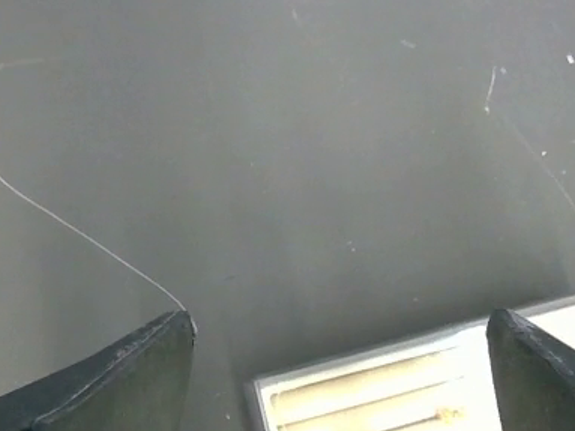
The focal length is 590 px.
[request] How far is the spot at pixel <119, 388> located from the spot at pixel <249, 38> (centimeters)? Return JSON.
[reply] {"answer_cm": 36.6}
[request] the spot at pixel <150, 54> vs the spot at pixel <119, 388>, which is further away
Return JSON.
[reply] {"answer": "spot at pixel <150, 54>"}
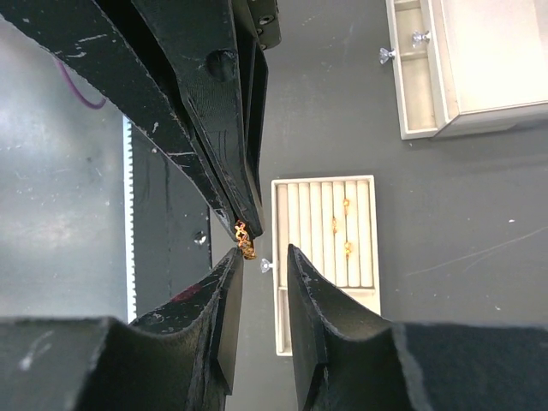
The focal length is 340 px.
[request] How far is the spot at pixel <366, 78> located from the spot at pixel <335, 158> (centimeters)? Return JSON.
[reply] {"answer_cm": 12.1}
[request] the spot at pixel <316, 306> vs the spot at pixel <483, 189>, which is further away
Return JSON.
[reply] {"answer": "spot at pixel <483, 189>"}
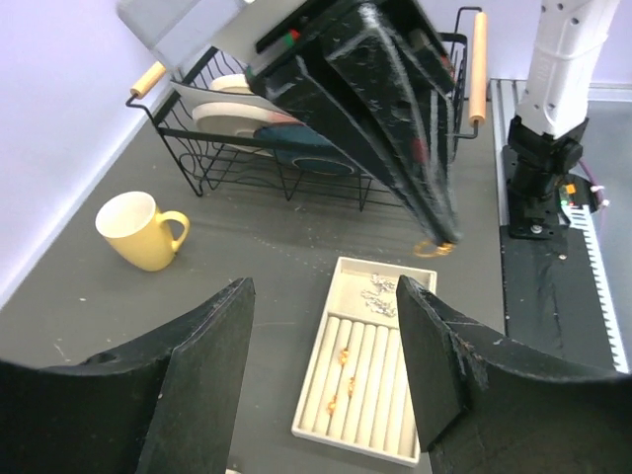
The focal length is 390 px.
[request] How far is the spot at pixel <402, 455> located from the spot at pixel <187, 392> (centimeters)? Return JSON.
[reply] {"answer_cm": 38.4}
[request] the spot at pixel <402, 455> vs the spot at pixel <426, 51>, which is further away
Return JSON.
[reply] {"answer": "spot at pixel <402, 455>"}
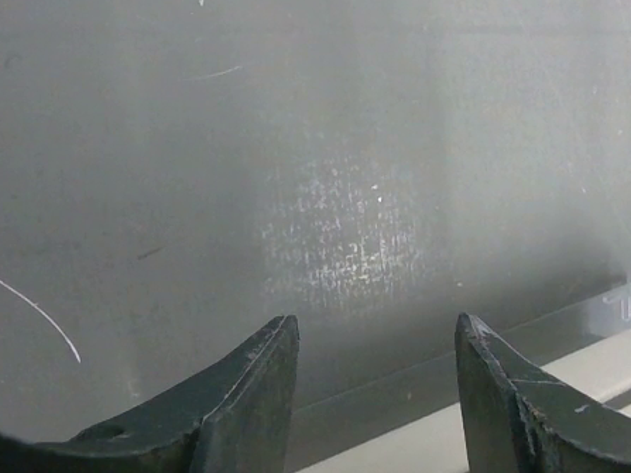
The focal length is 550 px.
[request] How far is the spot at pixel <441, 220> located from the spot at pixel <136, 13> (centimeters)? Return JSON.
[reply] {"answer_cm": 12.9}
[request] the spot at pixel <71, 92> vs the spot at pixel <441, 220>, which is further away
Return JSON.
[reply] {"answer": "spot at pixel <441, 220>"}
